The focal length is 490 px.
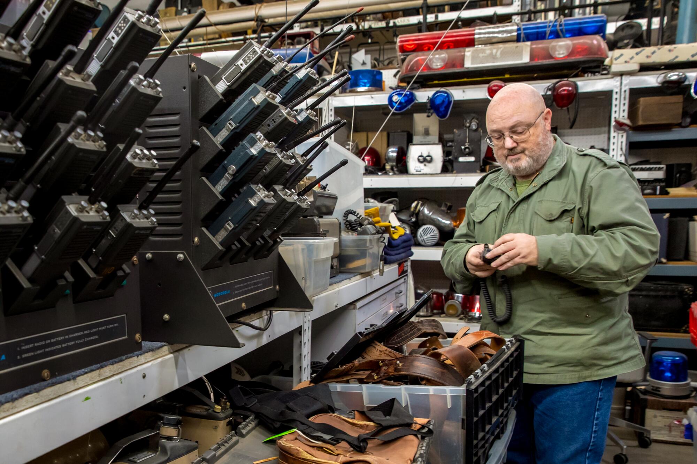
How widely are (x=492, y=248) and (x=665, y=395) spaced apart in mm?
2118

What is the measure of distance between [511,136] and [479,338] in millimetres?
659

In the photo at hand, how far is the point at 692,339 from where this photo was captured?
2010 mm

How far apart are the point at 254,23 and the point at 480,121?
1.90m

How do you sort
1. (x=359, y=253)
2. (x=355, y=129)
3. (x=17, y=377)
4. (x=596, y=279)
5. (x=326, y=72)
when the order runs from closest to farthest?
(x=17, y=377) → (x=596, y=279) → (x=359, y=253) → (x=326, y=72) → (x=355, y=129)

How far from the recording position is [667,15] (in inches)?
139

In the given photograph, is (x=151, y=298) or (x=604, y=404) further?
(x=604, y=404)

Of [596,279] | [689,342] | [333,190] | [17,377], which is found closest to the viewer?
[17,377]

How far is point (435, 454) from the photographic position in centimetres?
108

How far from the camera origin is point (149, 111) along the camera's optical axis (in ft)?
2.35

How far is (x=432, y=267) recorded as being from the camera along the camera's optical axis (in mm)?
3992

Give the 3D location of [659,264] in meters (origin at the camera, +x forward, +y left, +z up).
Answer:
(2.93, -1.85, -0.19)

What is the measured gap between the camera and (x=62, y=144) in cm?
61

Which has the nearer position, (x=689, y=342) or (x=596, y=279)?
(x=596, y=279)

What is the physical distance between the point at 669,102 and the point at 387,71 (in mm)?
2136

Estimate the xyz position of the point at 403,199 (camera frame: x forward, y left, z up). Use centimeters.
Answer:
(402, -44, 27)

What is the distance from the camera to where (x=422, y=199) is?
3506 mm

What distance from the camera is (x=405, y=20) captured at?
12.4 ft

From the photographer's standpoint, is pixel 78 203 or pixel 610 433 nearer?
pixel 78 203

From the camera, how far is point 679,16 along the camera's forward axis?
3.12 meters

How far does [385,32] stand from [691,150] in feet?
8.55

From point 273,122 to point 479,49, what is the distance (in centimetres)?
249

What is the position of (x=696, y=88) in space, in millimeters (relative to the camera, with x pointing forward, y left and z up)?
(2777, -1956, 808)
